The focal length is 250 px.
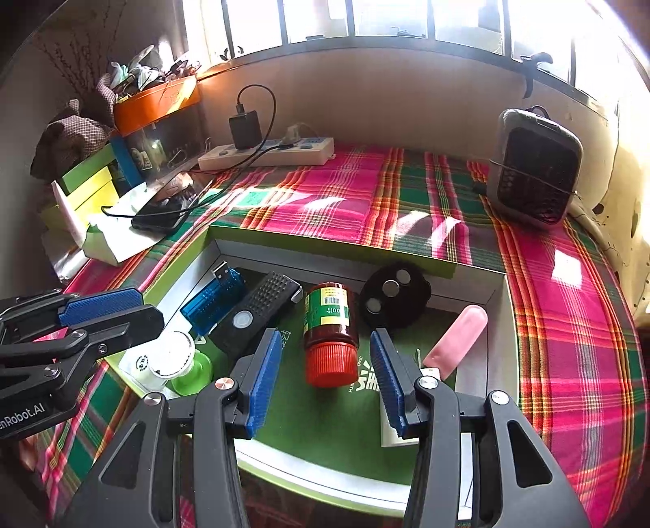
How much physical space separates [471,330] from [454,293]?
4.1 centimetres

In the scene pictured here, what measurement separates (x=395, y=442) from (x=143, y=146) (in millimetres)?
657

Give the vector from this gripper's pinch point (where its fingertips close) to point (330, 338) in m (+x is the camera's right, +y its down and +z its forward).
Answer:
(0.002, -0.003, -0.003)

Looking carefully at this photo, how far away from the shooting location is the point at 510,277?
179mm

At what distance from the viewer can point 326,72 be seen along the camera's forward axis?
0.354 metres

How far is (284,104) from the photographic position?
42.4 cm

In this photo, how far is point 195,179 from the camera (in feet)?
1.138

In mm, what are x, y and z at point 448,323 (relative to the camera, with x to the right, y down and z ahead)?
(87, 35, 155)

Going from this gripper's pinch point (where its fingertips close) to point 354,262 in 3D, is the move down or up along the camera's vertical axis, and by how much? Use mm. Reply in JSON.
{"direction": "up", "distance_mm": 43}

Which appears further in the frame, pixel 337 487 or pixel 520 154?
pixel 520 154

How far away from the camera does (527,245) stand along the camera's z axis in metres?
0.204

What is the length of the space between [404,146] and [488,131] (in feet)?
0.543

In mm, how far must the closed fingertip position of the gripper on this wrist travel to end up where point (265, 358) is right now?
43

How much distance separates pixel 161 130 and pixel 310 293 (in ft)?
1.789

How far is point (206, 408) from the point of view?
0.063 metres

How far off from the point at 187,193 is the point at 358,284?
0.288 m

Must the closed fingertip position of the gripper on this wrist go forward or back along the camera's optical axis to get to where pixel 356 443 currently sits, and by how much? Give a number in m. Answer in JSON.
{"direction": "back", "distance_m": 0.018}

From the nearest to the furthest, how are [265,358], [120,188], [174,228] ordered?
1. [265,358]
2. [174,228]
3. [120,188]

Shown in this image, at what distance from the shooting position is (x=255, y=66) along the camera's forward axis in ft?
1.234

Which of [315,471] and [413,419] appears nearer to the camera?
[413,419]

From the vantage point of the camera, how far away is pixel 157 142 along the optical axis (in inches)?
16.22

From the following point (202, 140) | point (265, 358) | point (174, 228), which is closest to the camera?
point (265, 358)

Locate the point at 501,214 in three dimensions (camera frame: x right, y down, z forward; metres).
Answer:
(0.219, -0.072, 0.245)

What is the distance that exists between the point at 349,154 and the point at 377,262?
0.962 feet

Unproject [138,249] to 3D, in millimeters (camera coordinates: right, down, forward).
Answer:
(-216, -27, 234)

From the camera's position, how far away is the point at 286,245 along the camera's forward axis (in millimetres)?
187

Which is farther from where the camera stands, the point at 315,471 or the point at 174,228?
the point at 174,228
